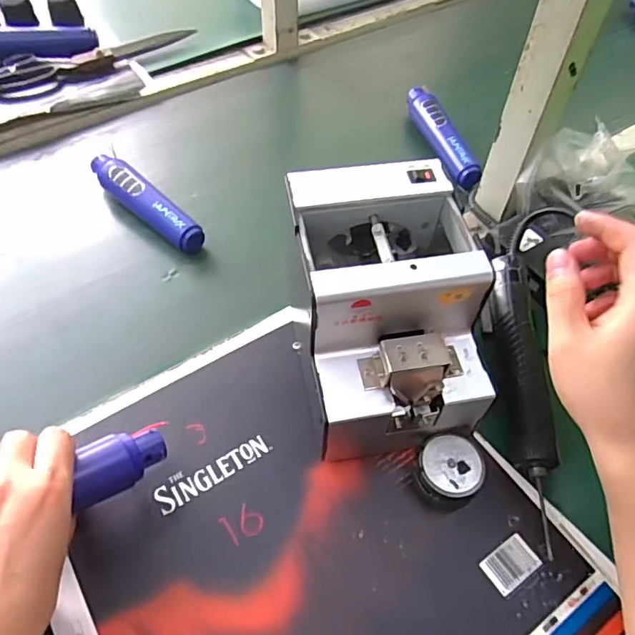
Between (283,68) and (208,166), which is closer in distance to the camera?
(208,166)

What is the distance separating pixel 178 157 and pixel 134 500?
430 millimetres

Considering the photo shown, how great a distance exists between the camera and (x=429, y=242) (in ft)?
1.43

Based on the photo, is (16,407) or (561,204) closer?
(16,407)

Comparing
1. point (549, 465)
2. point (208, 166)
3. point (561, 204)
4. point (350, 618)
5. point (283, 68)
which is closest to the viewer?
point (350, 618)

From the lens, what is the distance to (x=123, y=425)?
1.402 ft

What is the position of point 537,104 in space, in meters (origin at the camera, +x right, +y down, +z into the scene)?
(0.192, -0.187, 0.462)

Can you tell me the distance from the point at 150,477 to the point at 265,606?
129mm

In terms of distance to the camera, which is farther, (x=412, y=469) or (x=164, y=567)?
(x=412, y=469)

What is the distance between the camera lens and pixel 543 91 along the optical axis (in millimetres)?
453

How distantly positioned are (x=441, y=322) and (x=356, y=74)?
1.766ft

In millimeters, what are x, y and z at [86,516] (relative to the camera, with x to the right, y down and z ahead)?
(-171, 147, 391)

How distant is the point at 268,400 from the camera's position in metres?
0.45

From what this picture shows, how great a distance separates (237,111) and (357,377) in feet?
1.63

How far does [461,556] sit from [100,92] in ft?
2.24

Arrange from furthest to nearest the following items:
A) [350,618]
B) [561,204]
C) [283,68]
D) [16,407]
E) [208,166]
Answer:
[283,68]
[208,166]
[561,204]
[16,407]
[350,618]

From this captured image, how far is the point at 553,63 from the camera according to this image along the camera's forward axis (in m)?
0.43

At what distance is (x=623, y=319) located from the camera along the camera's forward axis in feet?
1.02

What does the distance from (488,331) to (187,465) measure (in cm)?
28.0

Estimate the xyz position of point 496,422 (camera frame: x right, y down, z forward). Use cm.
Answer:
(14.6, 8.5, 43.0)

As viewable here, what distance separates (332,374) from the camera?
387mm

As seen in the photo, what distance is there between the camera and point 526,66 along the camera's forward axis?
455mm

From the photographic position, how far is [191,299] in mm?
532
